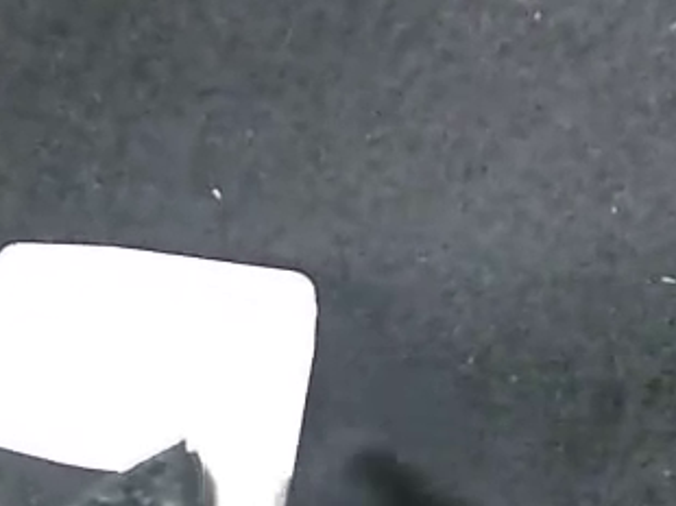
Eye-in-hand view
How far from the camera would you say the spot at [38, 474] is in centimeters?
Answer: 16.3
How far is the spot at [441, 129] from me, looking through this camera in centimeters?
Answer: 14.4
How much distance separates the camera from the spot at [467, 70] in centimeters?
Answer: 14.1
Please tell me the depth of the spot at [648, 103] as seen from the camera. (Unit: centimeters)
Answer: 14.3
Can you tell how far the spot at [574, 59] is from the camera in centimeters?
Answer: 14.1
What's the z-distance of the spot at [42, 234] from the camera in centimeters?
Answer: 14.9
Along the viewing direction, how far away is the spot at [666, 251] in centimeters?
Answer: 15.0
